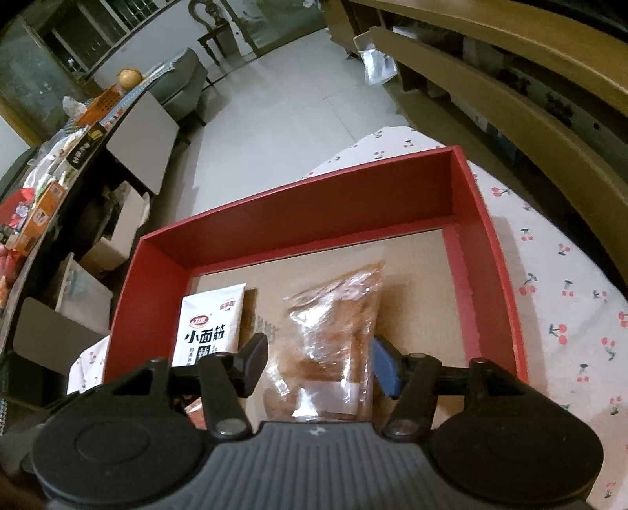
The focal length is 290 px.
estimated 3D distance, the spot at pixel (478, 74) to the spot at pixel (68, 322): 30.2 inches
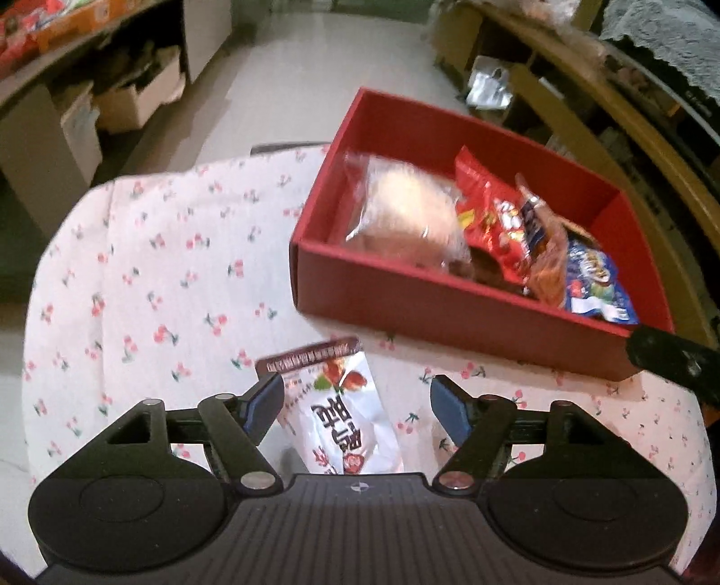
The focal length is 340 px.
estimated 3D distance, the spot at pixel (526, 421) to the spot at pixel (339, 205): 8.2 inches
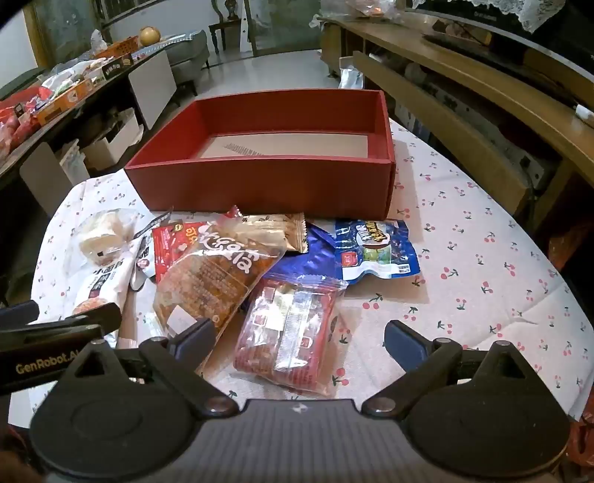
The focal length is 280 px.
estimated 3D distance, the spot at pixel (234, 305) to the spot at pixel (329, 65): 58.8 inches
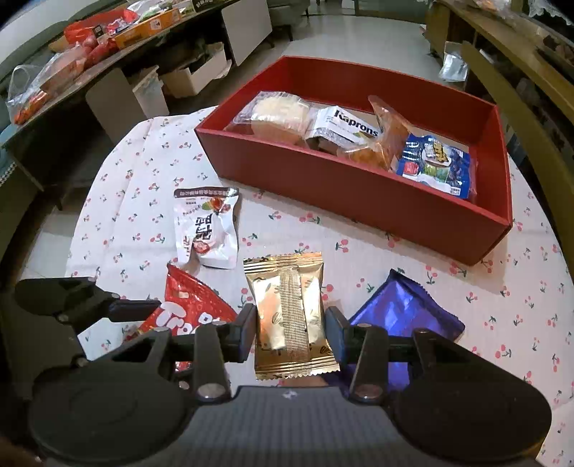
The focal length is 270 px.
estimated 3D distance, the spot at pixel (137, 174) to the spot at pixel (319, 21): 85.2 inches
